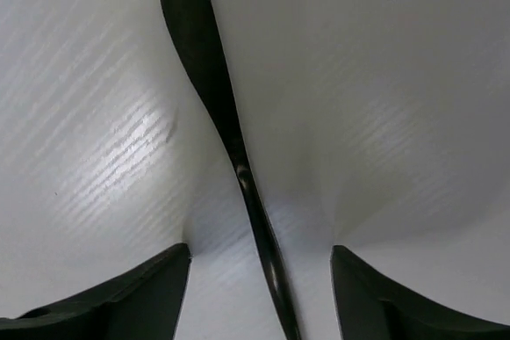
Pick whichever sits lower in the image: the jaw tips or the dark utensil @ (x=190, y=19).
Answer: The jaw tips.
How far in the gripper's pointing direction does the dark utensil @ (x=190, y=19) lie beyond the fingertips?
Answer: Approx. 3.0 cm.
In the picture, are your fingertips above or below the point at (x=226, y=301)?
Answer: Above.
